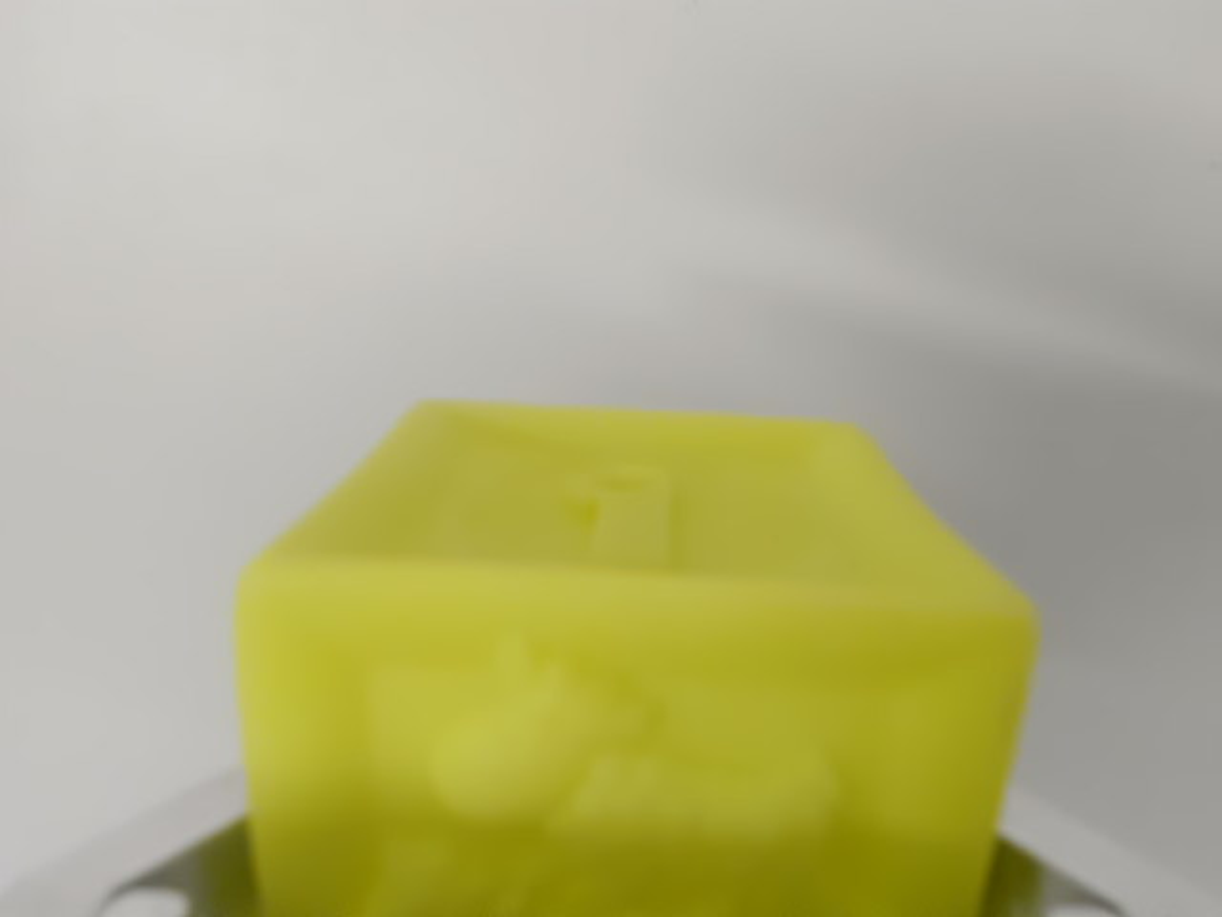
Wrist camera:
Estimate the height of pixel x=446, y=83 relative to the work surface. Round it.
~0cm
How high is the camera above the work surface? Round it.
~27cm
